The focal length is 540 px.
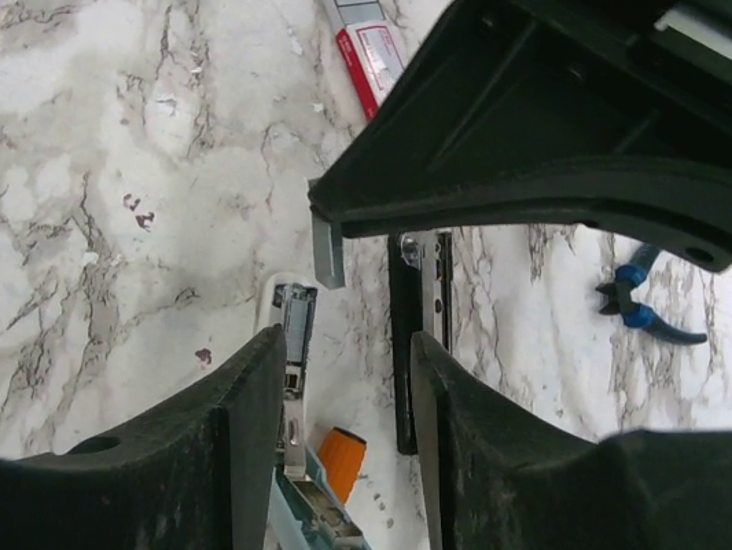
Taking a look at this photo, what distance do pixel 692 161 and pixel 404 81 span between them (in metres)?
0.079

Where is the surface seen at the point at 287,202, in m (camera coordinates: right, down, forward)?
(-0.048, -0.044, 0.329)

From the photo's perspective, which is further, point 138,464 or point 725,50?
point 725,50

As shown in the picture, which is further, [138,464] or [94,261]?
[94,261]

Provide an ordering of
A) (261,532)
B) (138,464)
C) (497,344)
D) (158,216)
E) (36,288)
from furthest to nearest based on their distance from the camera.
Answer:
(497,344)
(158,216)
(36,288)
(261,532)
(138,464)

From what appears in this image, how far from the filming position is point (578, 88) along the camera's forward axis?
0.474 feet

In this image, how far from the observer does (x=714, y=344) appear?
21.25 inches

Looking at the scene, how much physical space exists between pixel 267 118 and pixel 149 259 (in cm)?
11.2

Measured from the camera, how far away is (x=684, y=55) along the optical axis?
119mm

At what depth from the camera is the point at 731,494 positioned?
0.032 meters

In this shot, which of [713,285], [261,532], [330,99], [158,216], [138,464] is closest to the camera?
[138,464]

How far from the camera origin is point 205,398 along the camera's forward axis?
0.097 metres

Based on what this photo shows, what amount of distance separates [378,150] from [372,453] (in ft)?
0.747

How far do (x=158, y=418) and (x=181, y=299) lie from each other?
21.4cm

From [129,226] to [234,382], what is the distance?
0.686 ft

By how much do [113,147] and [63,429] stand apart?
5.69 inches

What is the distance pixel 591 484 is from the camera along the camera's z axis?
0.121ft

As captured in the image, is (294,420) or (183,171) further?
(183,171)

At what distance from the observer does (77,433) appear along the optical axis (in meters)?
0.258

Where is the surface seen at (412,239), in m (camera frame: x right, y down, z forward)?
(0.031, -0.023, 0.359)

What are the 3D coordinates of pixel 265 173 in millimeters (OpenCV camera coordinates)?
(-60, -61, 324)

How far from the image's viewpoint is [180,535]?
0.068 meters

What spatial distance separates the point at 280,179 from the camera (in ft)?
1.080
